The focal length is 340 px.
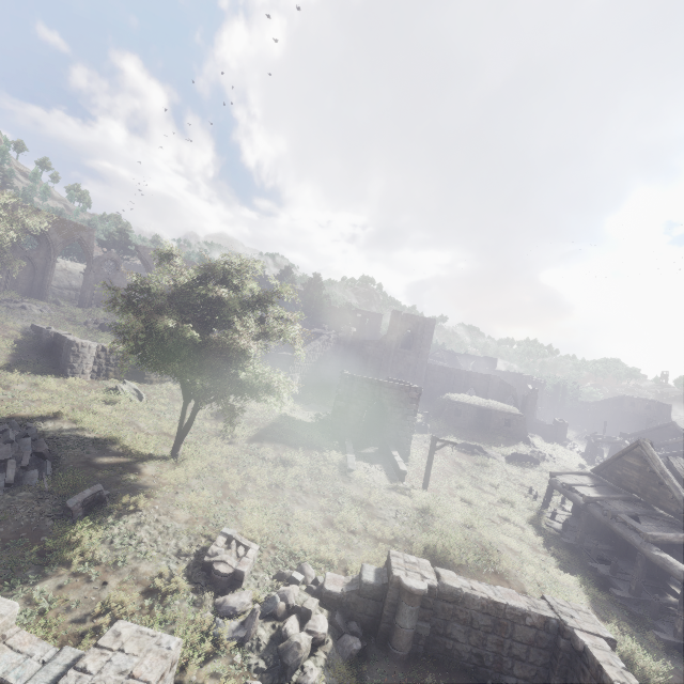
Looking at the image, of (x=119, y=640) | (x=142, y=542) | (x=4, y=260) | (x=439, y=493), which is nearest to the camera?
(x=119, y=640)

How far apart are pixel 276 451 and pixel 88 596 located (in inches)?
450

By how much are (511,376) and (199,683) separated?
234 ft

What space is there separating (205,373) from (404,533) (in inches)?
429

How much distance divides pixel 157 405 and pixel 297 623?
1706 centimetres

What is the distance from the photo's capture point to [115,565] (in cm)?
948

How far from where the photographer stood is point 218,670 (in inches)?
298

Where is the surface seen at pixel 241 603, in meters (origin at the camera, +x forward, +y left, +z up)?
(9.04, 2.67, -6.91)

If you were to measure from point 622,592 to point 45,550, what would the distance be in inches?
859

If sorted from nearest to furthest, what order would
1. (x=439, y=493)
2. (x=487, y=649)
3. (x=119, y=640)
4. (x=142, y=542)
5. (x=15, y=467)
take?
(x=119, y=640)
(x=487, y=649)
(x=142, y=542)
(x=15, y=467)
(x=439, y=493)

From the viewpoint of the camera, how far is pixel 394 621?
941cm

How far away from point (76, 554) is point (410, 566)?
9413 mm

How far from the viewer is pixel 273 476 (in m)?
17.2

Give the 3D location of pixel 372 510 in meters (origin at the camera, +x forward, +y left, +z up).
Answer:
(16.03, -1.43, -7.89)

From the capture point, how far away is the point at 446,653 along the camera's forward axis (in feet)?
31.5

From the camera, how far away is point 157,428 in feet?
61.6

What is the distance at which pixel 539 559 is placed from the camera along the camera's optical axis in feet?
55.2

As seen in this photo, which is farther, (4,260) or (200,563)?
(4,260)

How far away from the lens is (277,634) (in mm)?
8633

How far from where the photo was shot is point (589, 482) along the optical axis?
21.5 m

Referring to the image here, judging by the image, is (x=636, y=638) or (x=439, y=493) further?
(x=439, y=493)

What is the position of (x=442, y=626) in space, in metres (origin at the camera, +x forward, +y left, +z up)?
(9.65, -2.85, -8.04)

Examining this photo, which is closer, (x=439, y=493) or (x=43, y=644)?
(x=43, y=644)
